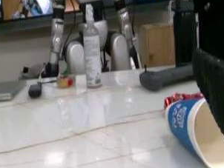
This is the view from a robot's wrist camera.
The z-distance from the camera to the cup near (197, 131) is 44cm.
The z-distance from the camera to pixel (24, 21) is 240cm.
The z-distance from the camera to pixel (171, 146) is 50cm.
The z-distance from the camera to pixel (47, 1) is 239cm.
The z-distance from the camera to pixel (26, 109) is 72cm.
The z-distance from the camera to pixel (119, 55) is 122cm.
